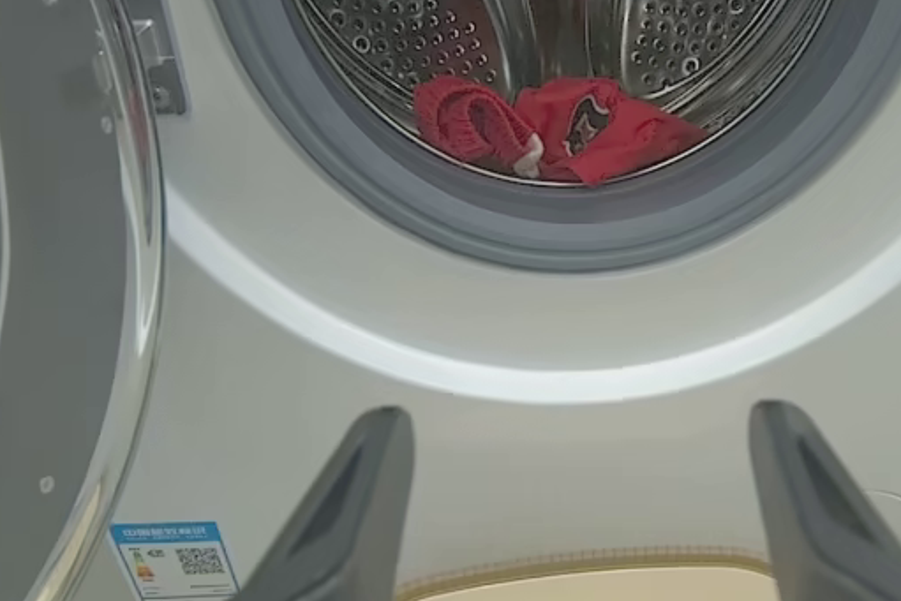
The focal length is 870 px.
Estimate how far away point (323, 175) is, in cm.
40.3
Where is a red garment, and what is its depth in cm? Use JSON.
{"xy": [468, 124], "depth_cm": 46.6}
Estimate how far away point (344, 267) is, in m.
0.429
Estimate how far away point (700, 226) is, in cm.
42.2
